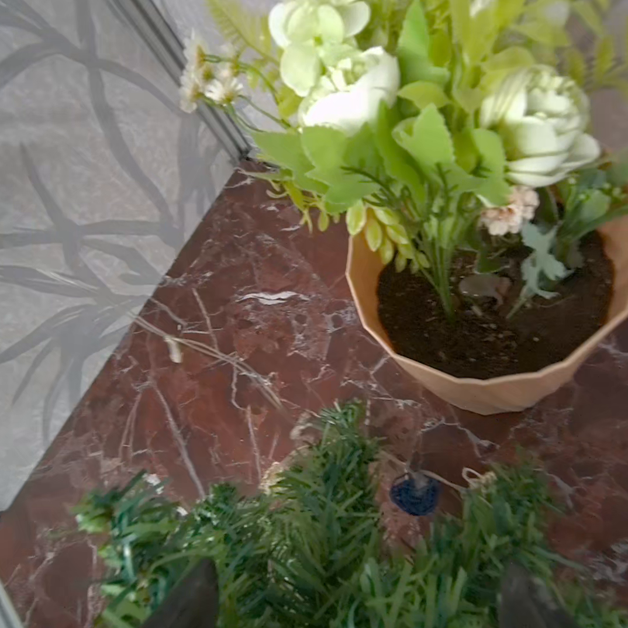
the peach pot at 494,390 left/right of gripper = right
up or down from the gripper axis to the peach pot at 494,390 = down
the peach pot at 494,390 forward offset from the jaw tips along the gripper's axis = 0.157 metres
